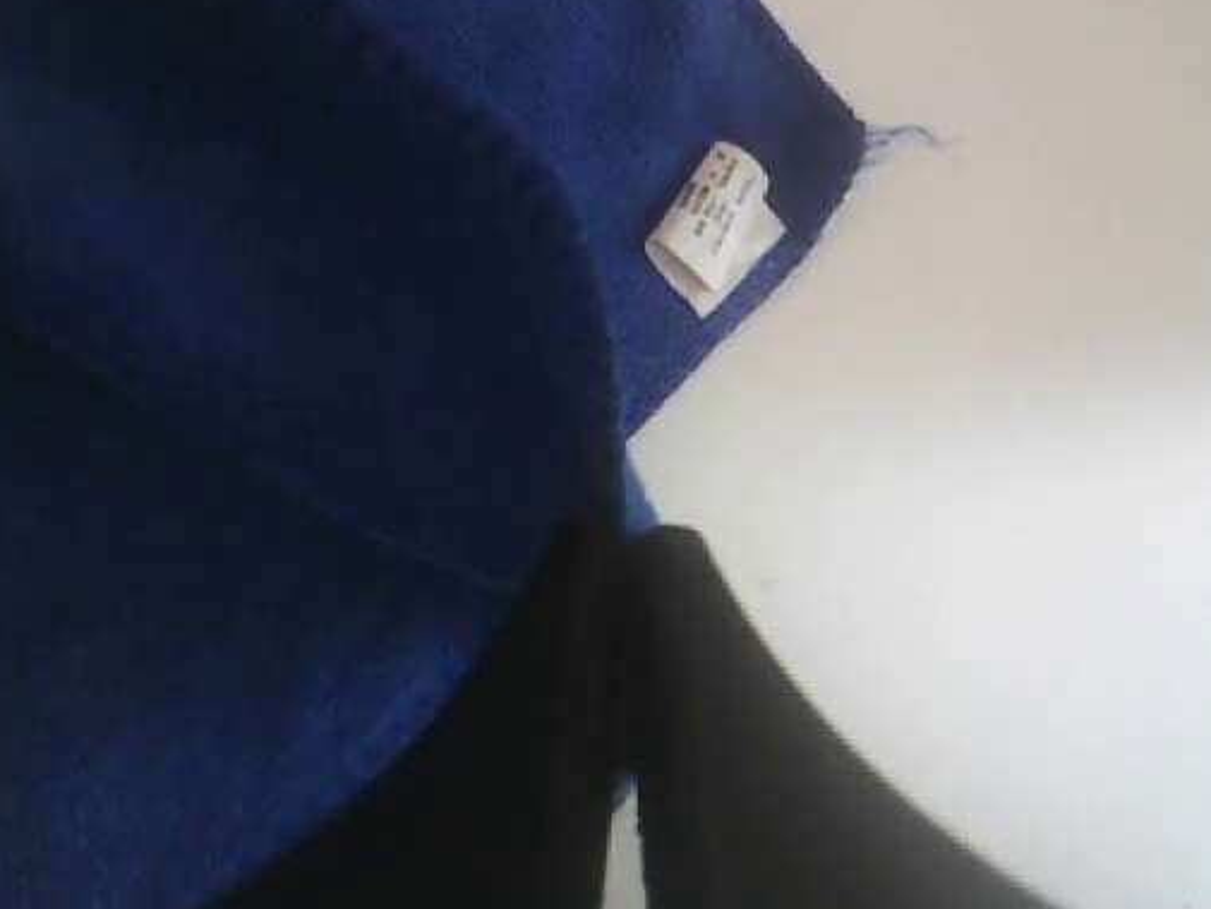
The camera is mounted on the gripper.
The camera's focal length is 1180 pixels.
- Let's figure out how wide the white label is. In cm, please.
= 1.9
- Say the depth of the towel. In cm, please.
= 15.0
- Could you tell me how far apart the towel seen at column 173, row 308 and the white label seen at column 715, row 219 really are in cm?
= 8.9
